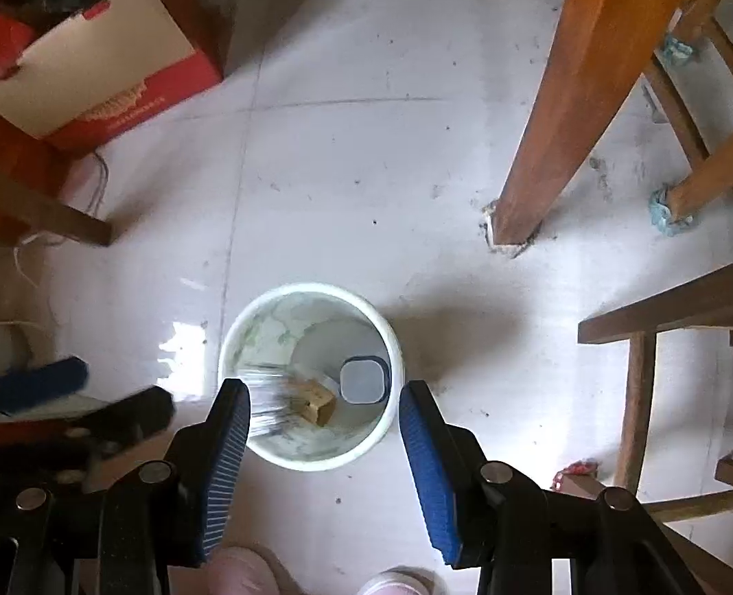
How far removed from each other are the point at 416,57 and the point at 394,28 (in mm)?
83

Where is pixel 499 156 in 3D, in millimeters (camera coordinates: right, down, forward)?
(199, -205, 578)

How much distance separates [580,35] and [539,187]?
0.639 ft

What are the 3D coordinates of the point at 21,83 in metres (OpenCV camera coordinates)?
(-0.543, -0.348, 0.443)

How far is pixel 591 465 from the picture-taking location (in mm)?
493

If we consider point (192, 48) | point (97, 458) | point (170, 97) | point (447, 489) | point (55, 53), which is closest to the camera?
point (447, 489)

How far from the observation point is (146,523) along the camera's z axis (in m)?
0.06

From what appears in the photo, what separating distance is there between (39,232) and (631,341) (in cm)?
100.5

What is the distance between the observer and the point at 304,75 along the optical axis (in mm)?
642

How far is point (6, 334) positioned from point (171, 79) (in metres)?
0.59

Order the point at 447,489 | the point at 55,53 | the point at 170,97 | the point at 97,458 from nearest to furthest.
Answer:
the point at 447,489
the point at 97,458
the point at 55,53
the point at 170,97

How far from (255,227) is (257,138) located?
0.15 metres

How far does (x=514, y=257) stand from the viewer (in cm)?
55.4

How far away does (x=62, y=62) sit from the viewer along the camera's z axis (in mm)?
455

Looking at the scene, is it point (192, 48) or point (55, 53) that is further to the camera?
point (192, 48)

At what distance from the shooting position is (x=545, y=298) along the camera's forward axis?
54.0 centimetres

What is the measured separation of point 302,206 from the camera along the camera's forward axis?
60.6 cm

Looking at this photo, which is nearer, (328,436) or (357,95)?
(328,436)

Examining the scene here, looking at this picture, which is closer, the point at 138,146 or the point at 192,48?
the point at 192,48

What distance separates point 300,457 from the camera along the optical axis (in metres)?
0.39

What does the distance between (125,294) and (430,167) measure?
1.747 ft

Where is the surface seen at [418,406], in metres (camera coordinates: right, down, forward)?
(0.013, 0.027, 0.102)

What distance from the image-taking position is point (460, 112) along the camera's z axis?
59.5 centimetres
